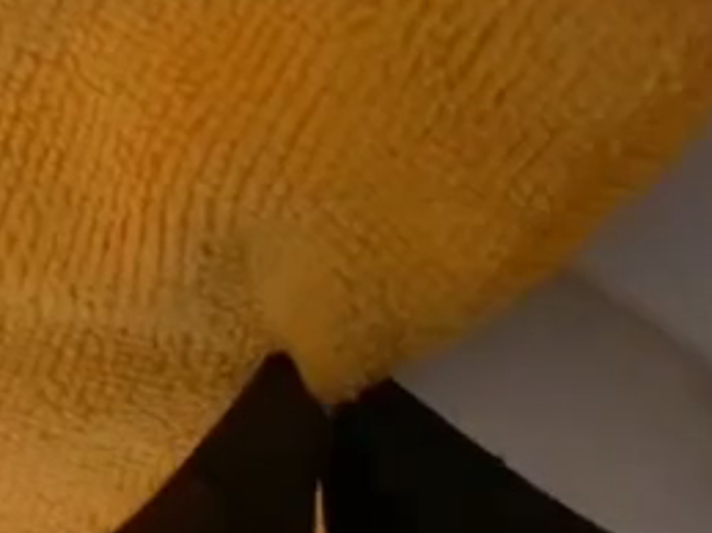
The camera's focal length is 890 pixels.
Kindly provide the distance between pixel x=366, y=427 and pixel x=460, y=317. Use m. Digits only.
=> 0.020
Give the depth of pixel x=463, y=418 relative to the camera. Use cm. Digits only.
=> 10.4
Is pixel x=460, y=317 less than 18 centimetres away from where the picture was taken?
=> Yes.
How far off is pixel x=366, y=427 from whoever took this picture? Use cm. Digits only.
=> 8.4
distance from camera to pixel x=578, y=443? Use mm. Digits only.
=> 102
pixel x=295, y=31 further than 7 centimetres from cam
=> Yes.
